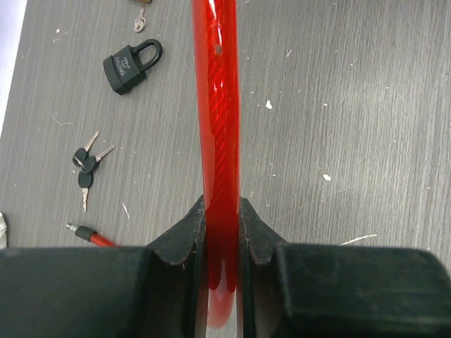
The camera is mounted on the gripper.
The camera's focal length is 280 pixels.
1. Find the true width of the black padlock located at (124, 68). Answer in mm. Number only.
52
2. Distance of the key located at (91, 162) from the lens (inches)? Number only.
16.2
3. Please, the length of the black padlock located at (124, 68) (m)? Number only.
0.090
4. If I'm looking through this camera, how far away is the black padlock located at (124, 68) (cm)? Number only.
38.3
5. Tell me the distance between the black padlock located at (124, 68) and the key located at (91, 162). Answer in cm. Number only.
14.5
